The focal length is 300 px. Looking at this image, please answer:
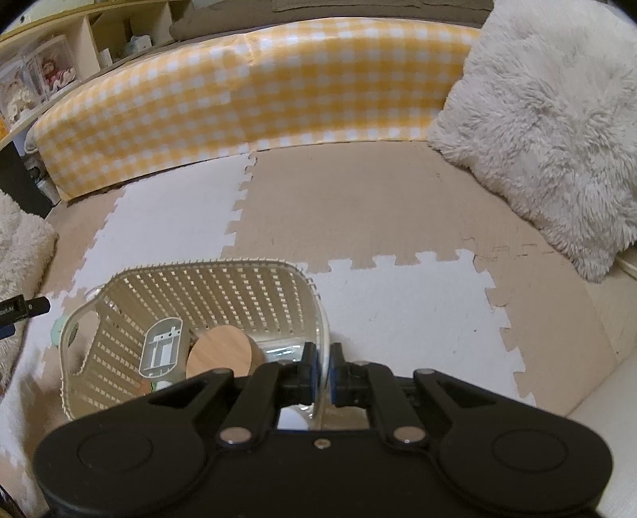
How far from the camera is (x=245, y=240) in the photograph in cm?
34.8

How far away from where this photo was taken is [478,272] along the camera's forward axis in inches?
11.33

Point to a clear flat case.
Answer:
(284, 352)

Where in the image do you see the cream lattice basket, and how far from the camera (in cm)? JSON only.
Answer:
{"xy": [223, 287], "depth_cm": 21.5}

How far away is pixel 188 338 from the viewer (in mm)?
241

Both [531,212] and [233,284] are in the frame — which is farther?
[531,212]

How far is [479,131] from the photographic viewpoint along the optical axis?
0.331 meters

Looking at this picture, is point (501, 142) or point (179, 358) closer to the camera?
point (179, 358)

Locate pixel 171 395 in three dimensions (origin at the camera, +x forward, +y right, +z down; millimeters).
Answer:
(69, -42, 33)

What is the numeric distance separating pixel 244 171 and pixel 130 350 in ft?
1.094

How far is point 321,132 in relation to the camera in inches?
18.66

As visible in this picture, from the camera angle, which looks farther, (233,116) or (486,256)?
(233,116)

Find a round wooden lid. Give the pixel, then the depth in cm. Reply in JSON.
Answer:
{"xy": [221, 351], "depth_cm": 21.9}

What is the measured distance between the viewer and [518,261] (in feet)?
0.954

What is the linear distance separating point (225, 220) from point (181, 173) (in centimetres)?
20.9

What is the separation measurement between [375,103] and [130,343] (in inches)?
18.82

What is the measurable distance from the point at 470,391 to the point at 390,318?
198 mm

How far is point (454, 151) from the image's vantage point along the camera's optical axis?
39.1 cm

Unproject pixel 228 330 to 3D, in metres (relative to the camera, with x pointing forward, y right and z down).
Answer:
(0.227, -0.078, 0.043)

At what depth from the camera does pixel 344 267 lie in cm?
30.8
